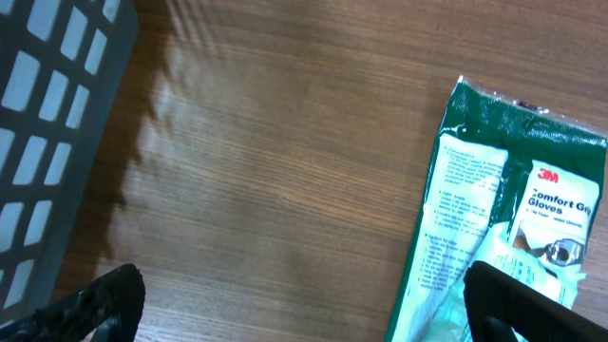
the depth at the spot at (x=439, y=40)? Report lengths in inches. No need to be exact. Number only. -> 10
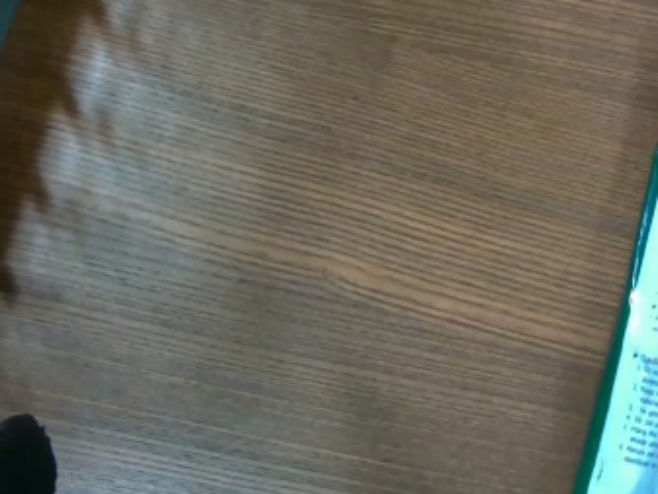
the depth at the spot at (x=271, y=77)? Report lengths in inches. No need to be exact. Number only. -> 10
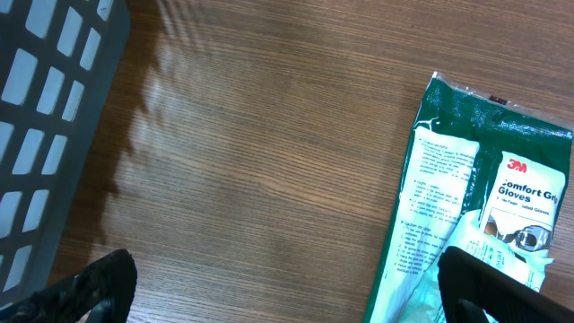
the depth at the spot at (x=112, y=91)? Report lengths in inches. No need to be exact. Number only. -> 10
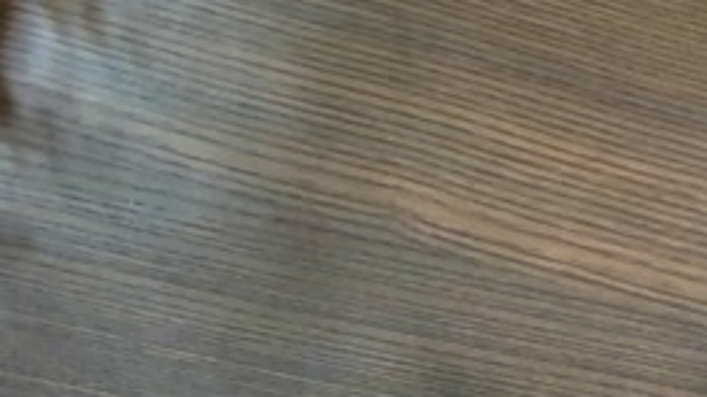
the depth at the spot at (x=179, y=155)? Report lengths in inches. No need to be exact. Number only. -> 10
